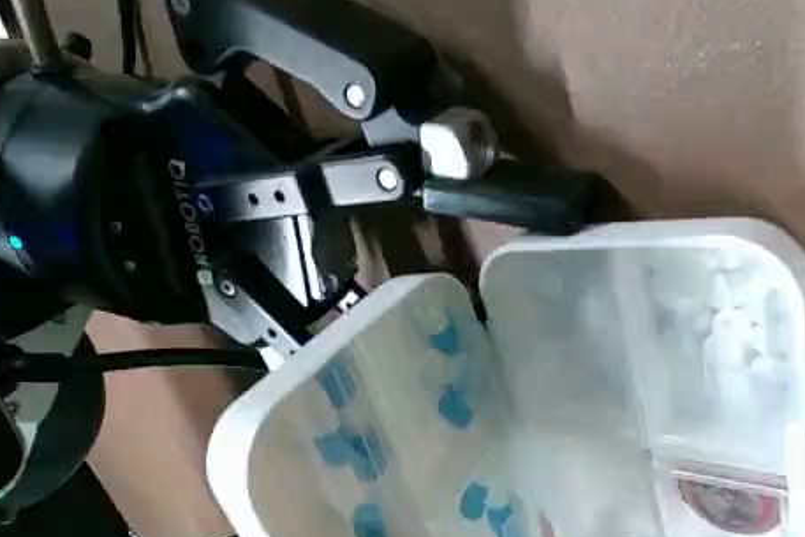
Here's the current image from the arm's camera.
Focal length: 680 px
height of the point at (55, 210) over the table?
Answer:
8.1 cm
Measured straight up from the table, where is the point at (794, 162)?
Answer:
0.0 cm
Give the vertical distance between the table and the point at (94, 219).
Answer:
7.6 cm
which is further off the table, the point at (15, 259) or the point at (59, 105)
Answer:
the point at (15, 259)
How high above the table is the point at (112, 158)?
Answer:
6.5 cm
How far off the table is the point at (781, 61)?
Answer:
0.0 cm
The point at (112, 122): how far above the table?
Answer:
6.1 cm
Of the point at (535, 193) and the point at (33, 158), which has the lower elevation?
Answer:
the point at (535, 193)
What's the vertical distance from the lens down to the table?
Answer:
12.9 cm
